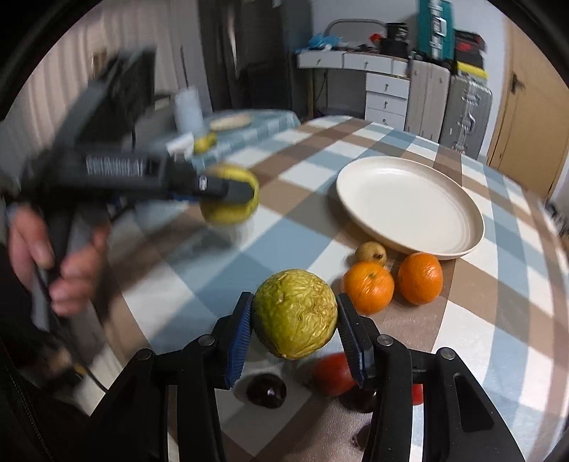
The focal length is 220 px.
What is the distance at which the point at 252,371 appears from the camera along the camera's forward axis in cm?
13.8

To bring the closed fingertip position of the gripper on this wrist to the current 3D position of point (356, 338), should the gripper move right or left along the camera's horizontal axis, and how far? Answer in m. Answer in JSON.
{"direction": "right", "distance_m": 0.023}

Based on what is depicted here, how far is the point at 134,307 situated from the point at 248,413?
0.152 metres

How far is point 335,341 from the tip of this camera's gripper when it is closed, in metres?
0.053

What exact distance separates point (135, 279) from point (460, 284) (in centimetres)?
34.9

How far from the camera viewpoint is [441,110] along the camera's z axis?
3.716 feet

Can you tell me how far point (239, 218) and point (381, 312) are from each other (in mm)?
135

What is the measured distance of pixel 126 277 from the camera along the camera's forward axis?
0.649 ft

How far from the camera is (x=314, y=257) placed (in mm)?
209

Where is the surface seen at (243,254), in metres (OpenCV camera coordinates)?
(-0.052, 0.009, 0.215)

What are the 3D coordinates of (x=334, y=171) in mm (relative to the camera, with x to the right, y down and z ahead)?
(62, -114, 321)

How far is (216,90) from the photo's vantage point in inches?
87.38

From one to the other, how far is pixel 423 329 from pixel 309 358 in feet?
0.317

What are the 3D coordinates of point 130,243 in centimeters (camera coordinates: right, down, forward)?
(-22.5, -0.3, 23.7)

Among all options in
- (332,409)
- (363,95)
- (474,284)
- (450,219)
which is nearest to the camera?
(332,409)

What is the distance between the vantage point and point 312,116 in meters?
2.002

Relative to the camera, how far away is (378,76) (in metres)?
1.241

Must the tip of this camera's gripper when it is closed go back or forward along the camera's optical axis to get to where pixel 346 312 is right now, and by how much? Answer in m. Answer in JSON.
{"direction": "back", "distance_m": 0.030}

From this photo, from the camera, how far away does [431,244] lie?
20.7 centimetres

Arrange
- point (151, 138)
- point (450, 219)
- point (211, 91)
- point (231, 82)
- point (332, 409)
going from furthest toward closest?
1. point (211, 91)
2. point (231, 82)
3. point (151, 138)
4. point (450, 219)
5. point (332, 409)

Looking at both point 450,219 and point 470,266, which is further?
point 450,219

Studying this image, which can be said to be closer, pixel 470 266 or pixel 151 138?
pixel 470 266

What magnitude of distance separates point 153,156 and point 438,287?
0.206 metres

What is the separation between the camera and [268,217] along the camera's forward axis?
252 mm

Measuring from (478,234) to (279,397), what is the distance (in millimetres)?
261

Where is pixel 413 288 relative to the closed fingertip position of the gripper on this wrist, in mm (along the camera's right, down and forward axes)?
(91, -3, 20)

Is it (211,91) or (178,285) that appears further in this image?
(211,91)
